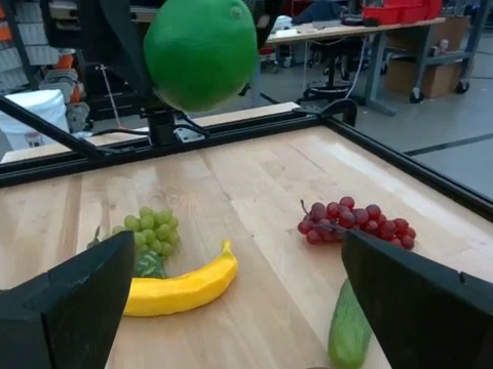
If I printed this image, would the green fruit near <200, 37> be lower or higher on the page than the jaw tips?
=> In the image, the green fruit near <200, 37> appears higher than the jaw tips.
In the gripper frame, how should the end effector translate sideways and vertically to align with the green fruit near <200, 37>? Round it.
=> Go 1 centimeter to the left and 7 centimeters up.
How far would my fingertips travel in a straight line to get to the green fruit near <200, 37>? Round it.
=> 12 centimeters, roughly.
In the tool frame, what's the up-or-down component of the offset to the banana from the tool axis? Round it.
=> Shift 17 centimeters down to line up.
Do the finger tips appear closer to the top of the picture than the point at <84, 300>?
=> Yes.
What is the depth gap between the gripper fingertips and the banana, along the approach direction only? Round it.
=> Approx. 18 centimeters.
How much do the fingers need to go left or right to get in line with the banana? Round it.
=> 5 centimeters to the left, roughly.
